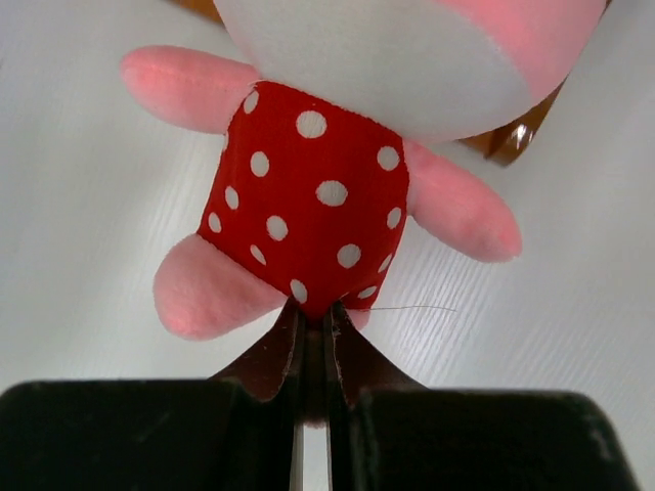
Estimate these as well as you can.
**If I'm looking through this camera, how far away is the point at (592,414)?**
Approx. 35 mm.

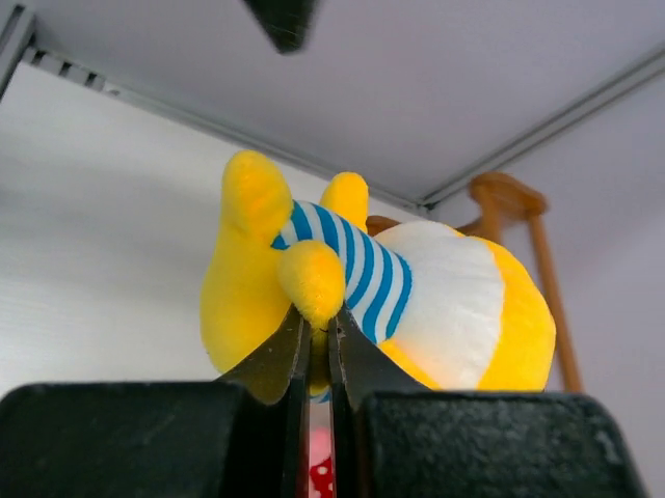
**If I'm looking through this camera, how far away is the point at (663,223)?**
Approx. 520 mm.

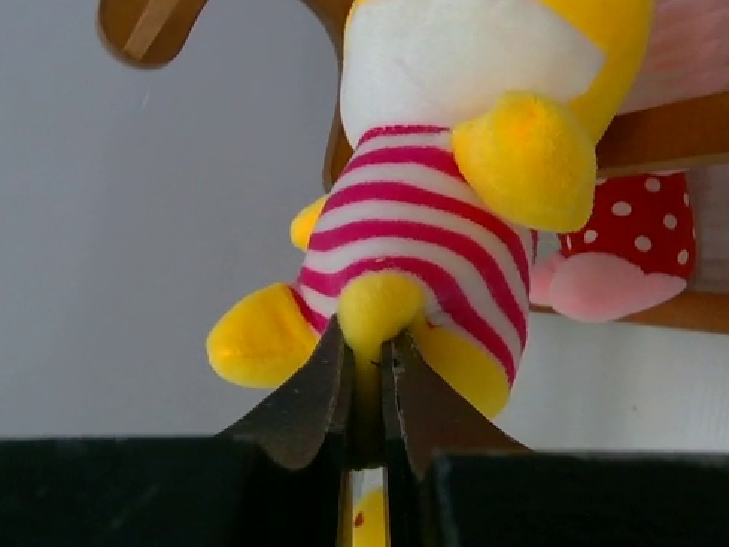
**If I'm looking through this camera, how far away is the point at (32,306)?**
Approx. 490 mm.

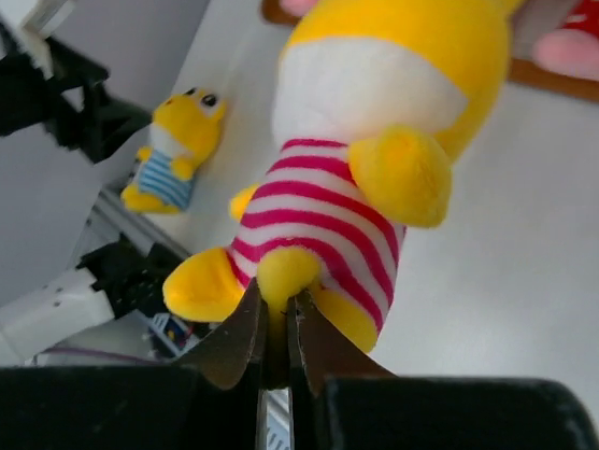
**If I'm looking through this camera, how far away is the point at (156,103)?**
Approx. 789 mm.

